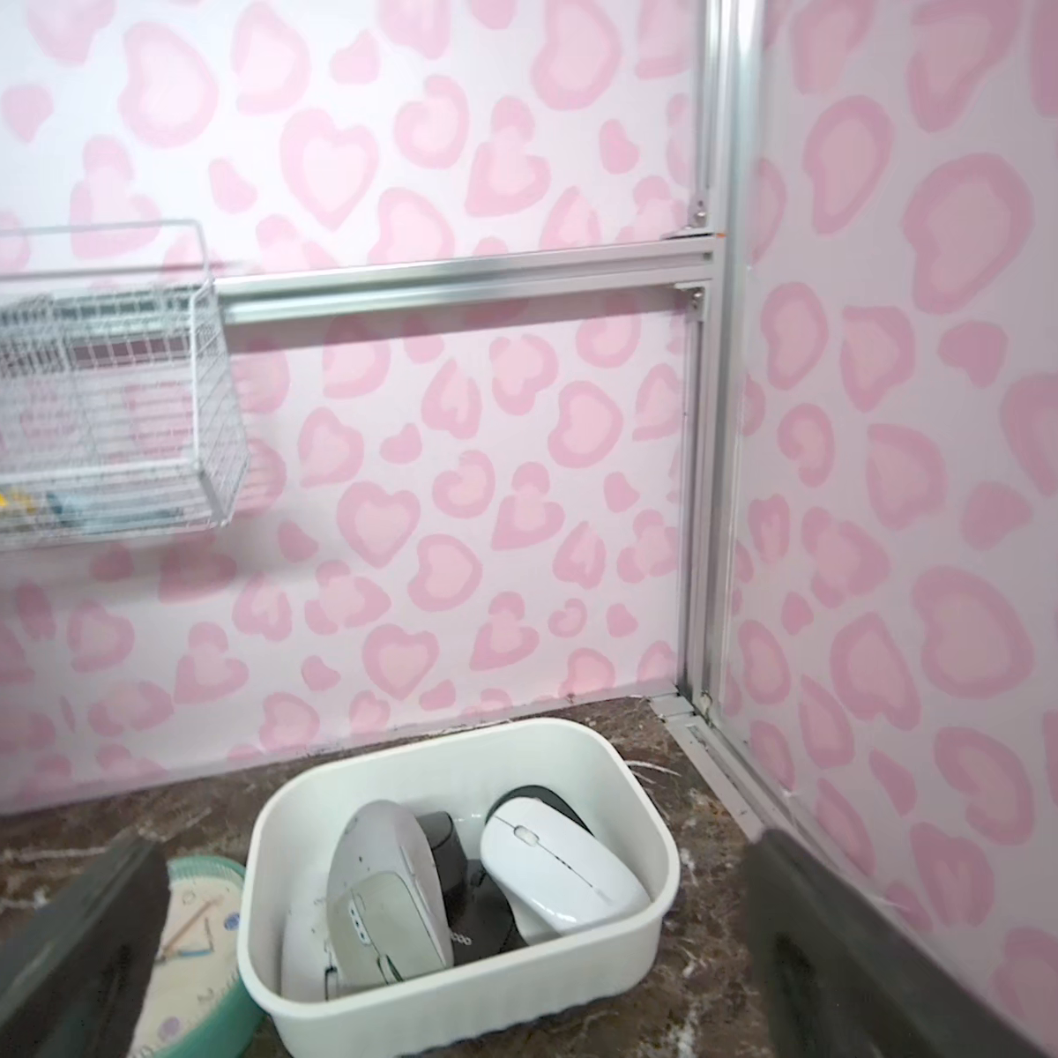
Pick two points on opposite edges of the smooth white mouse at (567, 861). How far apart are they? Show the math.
True size: about 5.5 cm
Edges: (531, 910), (588, 833)
Size in pixels = sqrt((588 - 531)^2 + (910 - 833)^2) = 96 px
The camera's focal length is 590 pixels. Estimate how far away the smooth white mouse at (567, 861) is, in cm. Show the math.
Depth = focal length * true size / size in pixels = 590 * 5.5 / 96 = 33.8 cm
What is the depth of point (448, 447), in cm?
52.4
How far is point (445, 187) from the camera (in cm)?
46.5
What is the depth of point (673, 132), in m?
0.477
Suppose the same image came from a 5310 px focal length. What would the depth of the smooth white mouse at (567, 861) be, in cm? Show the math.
Depth = focal length * true size / size in pixels = 5310 * 5.5 / 96 = 304.2 cm
